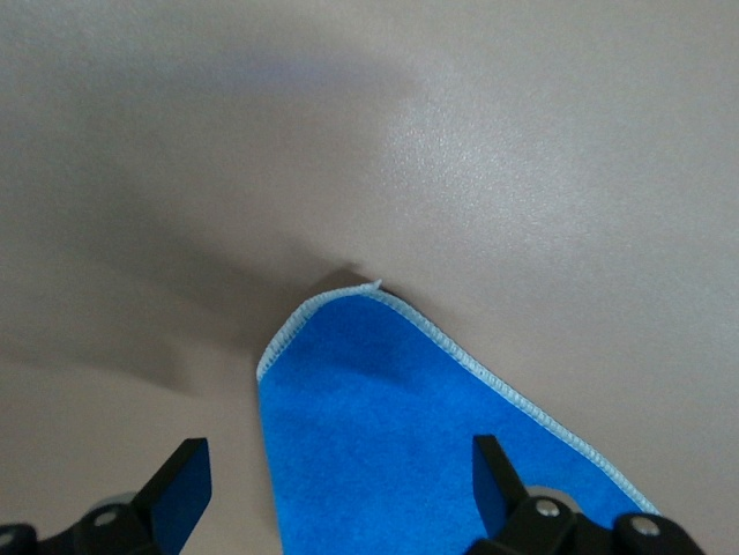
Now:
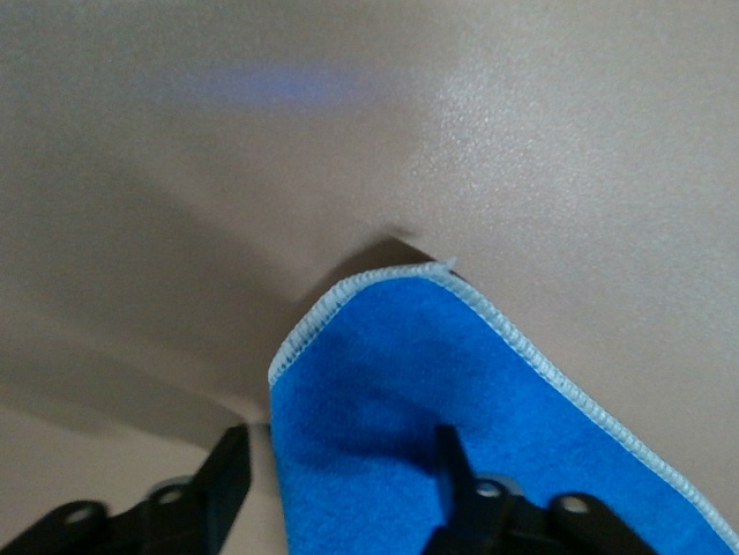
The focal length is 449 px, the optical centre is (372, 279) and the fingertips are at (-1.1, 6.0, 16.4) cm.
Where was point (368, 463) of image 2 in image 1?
[334, 438]
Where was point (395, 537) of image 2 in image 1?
[358, 497]
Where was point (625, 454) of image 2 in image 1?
[539, 428]
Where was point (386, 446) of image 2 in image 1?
[348, 426]
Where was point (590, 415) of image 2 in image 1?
[507, 397]
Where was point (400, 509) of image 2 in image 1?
[361, 475]
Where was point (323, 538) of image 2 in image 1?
[301, 495]
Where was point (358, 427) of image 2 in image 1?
[325, 410]
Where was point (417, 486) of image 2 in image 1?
[374, 457]
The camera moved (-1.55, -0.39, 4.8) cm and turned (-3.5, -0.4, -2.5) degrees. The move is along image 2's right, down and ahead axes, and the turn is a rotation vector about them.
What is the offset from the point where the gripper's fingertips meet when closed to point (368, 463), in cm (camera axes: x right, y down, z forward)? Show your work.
Same point in image 1: (334, 438)
Lens distortion: small
With the camera's turn undone = (334, 438) rotated by (3.5, 0.4, 2.5) degrees = (332, 406)
Disparity in y = 406 − 463 = -57 px
Pixels from centre = 406 − 279 = 127 px
Depth = (focal length × move down − pixels from centre × move ahead) / disparity = (449 × (-0.39) − 127 × 4.8) / (-57) = (-175.11 − 609.6) / (-57) = -784.71 / (-57) = 13.8 cm
Right of the camera = (x − centre x) × depth / focal length = (368 − 372) × 13.8 / 449 = -0.1 cm
Down from the camera = (y − centre y) × depth / focal length = (463 − 279) × 13.8 / 449 = 5.7 cm
From the fingertips = (right, down, depth) − fingertips = (-0.1, 5.7, 13.8) − (-1.1, 6.0, 16.4) = (1.0, -0.3, -2.6) cm
Between the fingers? maybe
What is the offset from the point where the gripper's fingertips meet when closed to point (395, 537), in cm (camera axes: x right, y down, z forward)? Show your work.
Same point in image 1: (358, 497)
Lens distortion: small
With the camera's turn undone = (358, 497) rotated by (3.5, 0.4, 2.5) degrees = (353, 463)
Disparity in y = 463 − 537 = -74 px
Pixels from centre = 463 − 279 = 184 px
Depth = (focal length × move down − pixels from centre × move ahead) / disparity = (449 × (-0.39) − 184 × 4.8) / (-74) = (-175.11 − 883.2) / (-74) = -1058.31 / (-74) = 14.3 cm
Right of the camera = (x − centre x) × depth / focal length = (395 − 372) × 14.3 / 449 = 0.7 cm
Down from the camera = (y − centre y) × depth / focal length = (537 − 279) × 14.3 / 449 = 8.2 cm
From the fingertips = (right, down, depth) − fingertips = (0.7, 8.2, 14.3) − (-1.1, 6.0, 16.4) = (1.8, 2.2, -2.1) cm
Between the fingers? no
